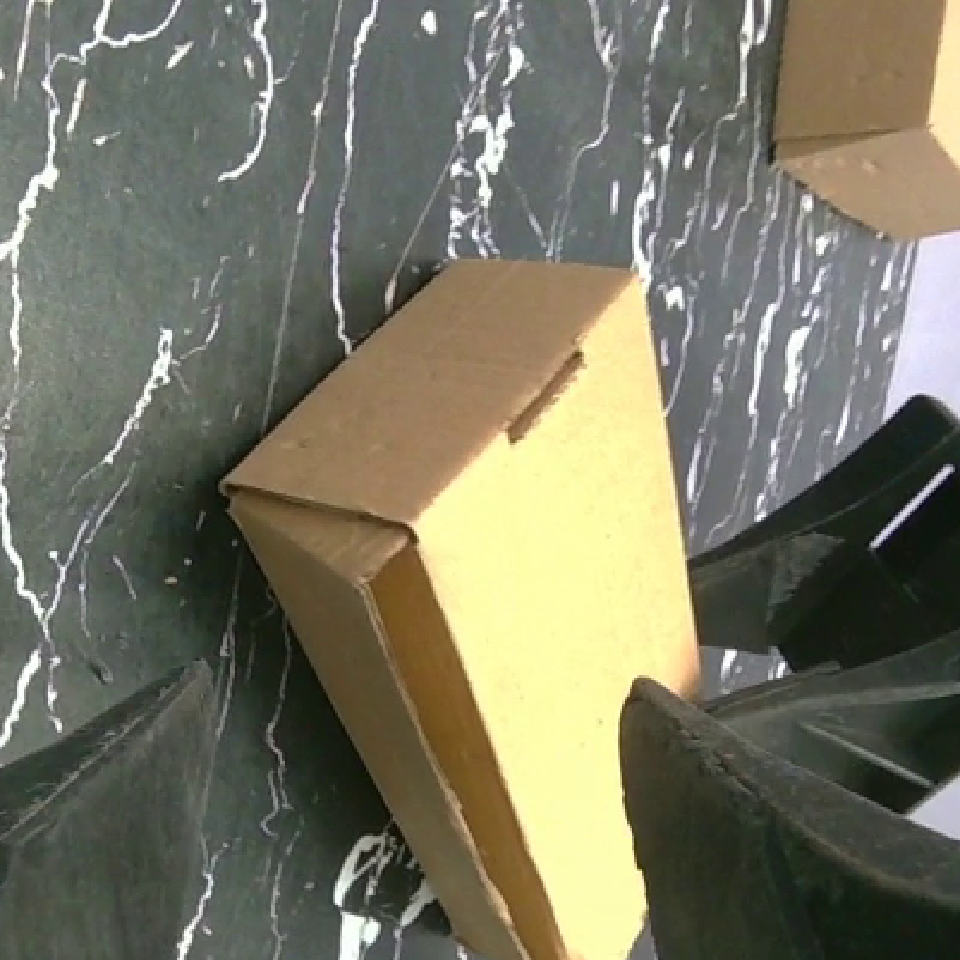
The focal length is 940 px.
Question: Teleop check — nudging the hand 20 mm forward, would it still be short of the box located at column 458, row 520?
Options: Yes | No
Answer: Yes

